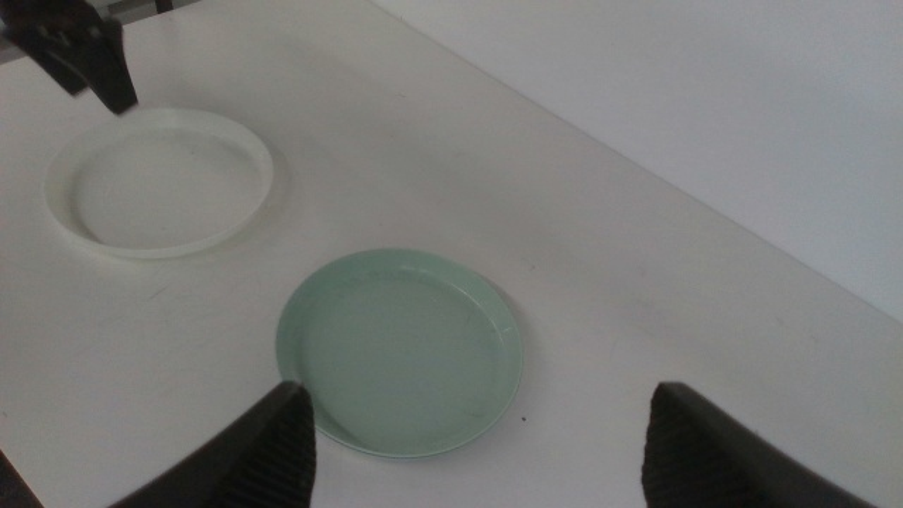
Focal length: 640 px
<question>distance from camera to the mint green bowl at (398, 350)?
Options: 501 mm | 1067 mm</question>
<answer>501 mm</answer>
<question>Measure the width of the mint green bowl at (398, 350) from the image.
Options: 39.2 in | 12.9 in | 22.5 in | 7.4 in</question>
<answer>7.4 in</answer>
